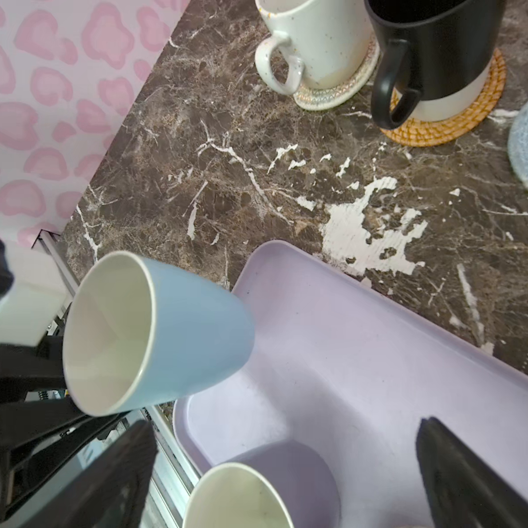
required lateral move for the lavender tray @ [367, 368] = Right
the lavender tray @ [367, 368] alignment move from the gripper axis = Right: 7.1 cm, then down: 9.5 cm
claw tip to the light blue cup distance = 8.6 cm
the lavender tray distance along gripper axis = 12.2 cm
